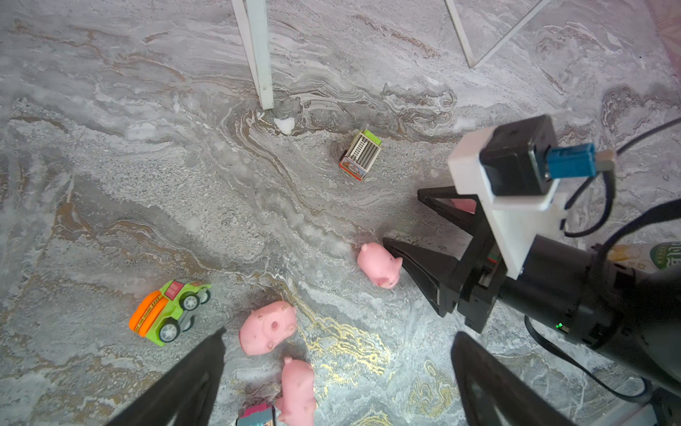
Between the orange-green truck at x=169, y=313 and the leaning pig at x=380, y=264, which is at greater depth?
The more distant is the leaning pig.

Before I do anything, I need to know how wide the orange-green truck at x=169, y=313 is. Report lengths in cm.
It's about 3.8 cm across.

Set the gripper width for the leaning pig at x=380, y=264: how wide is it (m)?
I'd put it at 0.031 m.

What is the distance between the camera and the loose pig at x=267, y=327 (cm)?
Maybe 19.0 cm.

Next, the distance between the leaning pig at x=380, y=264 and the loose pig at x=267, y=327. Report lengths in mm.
Just about 108 mm.

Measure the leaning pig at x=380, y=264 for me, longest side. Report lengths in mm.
Maybe 44 mm.

